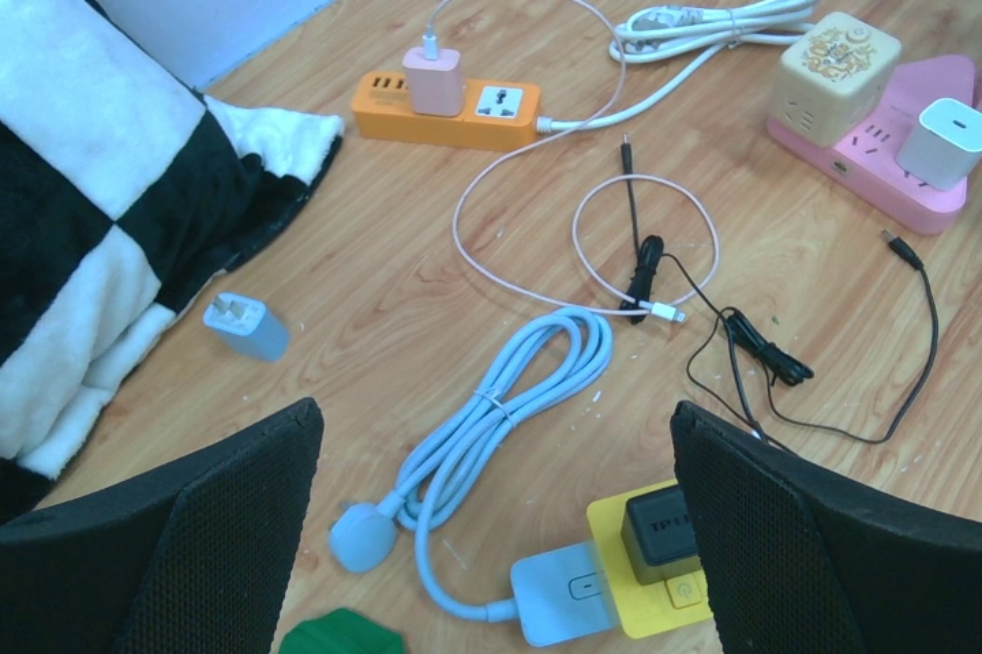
Is the Euclidean distance from the gripper fingertips to the white charger greater than 20cm? (Y/N) Y
With respect to the pink power strip at <881, 136>, what is the relative position of the white charger at <949, 141> along the camera's left/right, up/down and forward/back axes? Right: 0.5cm, then down: 2.1cm, then back: 5.6cm
